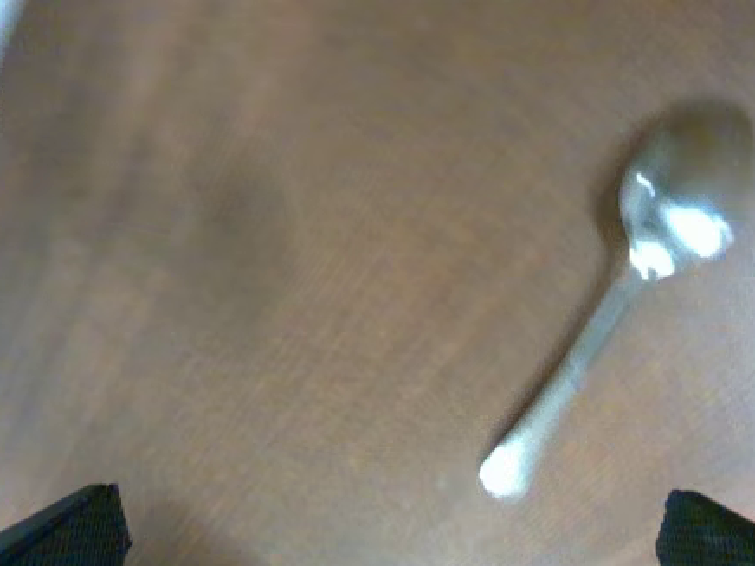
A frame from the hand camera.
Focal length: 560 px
[request] whats the distance gripper tips -> the spoon
1. 31 centimeters
2. 19 centimeters
3. 49 centimeters
4. 12 centimeters
[reply] 2. 19 centimeters
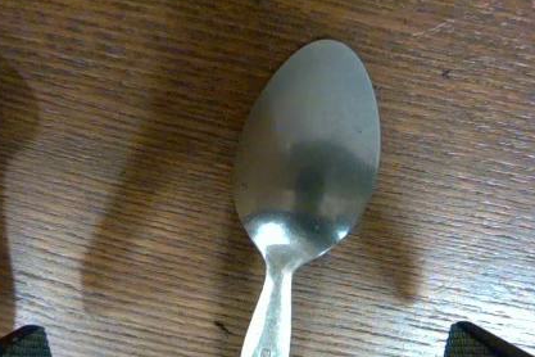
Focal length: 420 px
[request] whats the distance gripper tips -> the spoon at 307,159
Use centimeters. No need to be exact.
[reply] 5 centimeters
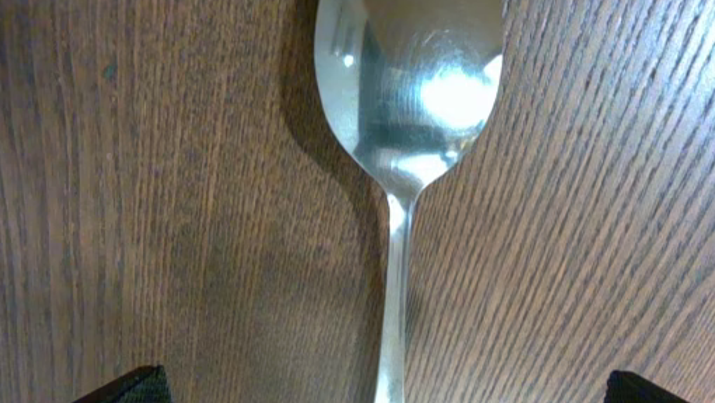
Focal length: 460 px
[request] whats the distance gripper tips -> the spoon
1. 1 centimeter
2. 2 centimeters
3. 4 centimeters
4. 8 centimeters
[reply] 4. 8 centimeters
